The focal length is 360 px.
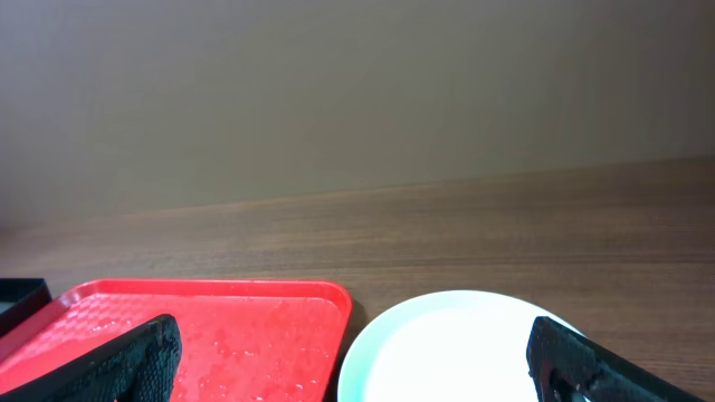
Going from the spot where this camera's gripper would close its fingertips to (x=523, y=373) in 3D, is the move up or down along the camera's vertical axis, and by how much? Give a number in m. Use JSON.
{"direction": "down", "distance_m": 0.097}

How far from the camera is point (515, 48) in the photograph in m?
0.512

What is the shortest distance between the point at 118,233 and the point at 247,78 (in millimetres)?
377

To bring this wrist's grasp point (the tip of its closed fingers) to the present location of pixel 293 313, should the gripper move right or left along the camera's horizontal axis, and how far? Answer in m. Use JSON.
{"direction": "left", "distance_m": 0.064}

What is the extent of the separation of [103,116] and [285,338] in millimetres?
581

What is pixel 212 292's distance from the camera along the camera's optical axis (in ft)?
1.423

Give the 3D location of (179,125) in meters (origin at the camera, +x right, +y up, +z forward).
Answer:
(-0.313, 0.133, 0.646)

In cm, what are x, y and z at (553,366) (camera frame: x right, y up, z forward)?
(4.6, -3.9, 8.3)

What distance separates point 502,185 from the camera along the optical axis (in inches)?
22.22

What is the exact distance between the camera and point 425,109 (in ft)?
1.868

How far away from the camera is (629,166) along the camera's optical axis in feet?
1.795

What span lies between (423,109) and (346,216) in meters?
0.206

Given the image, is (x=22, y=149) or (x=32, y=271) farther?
(x=22, y=149)

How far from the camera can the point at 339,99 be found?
22.95 inches

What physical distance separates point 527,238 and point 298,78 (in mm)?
407

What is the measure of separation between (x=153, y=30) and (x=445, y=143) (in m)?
0.504

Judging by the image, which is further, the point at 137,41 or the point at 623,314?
the point at 137,41

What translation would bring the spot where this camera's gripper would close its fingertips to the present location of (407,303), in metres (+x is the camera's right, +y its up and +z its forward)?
(0.048, -0.058, 0.232)

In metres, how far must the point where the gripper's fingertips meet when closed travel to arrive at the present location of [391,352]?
0.230

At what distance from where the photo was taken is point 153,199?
0.730m

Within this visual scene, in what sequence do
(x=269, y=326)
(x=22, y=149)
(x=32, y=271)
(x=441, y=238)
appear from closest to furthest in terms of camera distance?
(x=269, y=326) < (x=441, y=238) < (x=32, y=271) < (x=22, y=149)

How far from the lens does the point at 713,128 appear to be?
1.709ft

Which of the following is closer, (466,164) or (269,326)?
(269,326)

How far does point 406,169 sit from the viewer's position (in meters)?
0.619

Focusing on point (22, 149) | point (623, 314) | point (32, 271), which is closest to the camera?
point (623, 314)

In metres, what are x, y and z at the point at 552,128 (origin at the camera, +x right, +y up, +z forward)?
(0.305, 0.109, 0.554)

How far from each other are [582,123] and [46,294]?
2.559 feet
